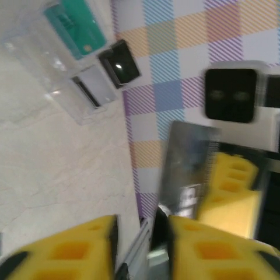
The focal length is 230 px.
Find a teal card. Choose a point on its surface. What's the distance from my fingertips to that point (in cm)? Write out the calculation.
Where the fingertips would meet: pixel (142, 227), depth: about 9.3 cm
Teal card: pixel (76, 26), depth: about 33.0 cm
Forward = object depth - fingertip depth = 33.0 - 9.3 = 23.7 cm
Right of the fingertips: about -9.3 cm
Down from the fingertips: about -20.1 cm
Distance = sqrt(forward^2 + right^2 + down^2) = sqrt(23.7^2 + (-9.3)^2 + (-20.1)^2) = 32.4 cm
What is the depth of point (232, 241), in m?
0.07
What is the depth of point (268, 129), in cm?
17.2
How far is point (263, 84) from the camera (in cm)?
15.7
